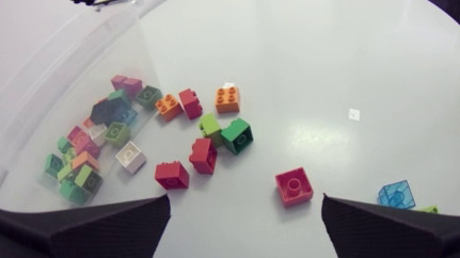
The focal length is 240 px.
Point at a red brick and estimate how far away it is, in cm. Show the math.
Position in the image: (292, 186)
Edge pixels: (278, 193), (309, 183)
Size in pixels = sqrt((309 - 278)^2 + (193 - 183)^2) = 33 px
Actual size: about 3.4 cm
Depth = focal length * actual size / size in pixels = 240 * 3.4 / 33 = 24.7 cm
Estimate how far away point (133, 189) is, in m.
0.295
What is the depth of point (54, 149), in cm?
21.9
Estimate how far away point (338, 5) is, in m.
0.497
